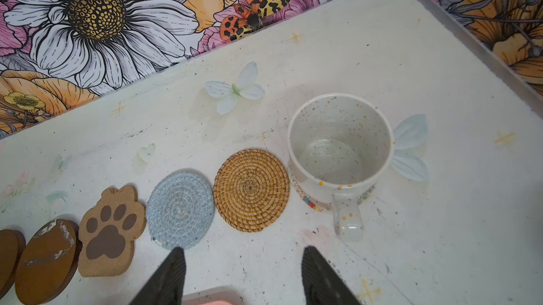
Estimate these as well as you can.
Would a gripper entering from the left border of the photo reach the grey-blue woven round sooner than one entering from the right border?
yes
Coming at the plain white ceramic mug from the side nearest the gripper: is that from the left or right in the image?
left
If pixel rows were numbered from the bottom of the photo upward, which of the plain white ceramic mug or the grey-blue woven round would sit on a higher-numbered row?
the plain white ceramic mug
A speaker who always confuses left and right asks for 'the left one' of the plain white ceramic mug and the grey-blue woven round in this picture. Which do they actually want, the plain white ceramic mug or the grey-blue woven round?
the plain white ceramic mug
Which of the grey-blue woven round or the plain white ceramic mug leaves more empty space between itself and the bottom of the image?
the plain white ceramic mug
